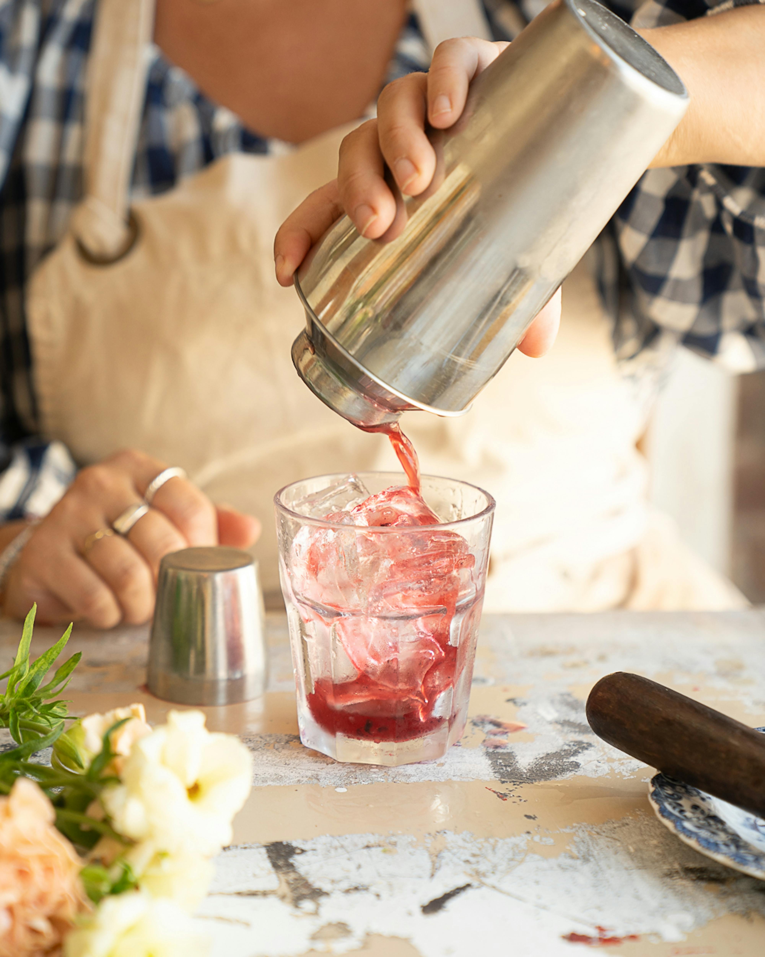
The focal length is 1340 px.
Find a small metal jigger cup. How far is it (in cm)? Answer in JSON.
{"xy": [207, 628], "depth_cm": 52.6}
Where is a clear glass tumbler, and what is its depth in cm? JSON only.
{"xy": [381, 615], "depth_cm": 46.9}
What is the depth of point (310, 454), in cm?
76.9
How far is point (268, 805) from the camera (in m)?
0.456
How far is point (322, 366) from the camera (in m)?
0.458
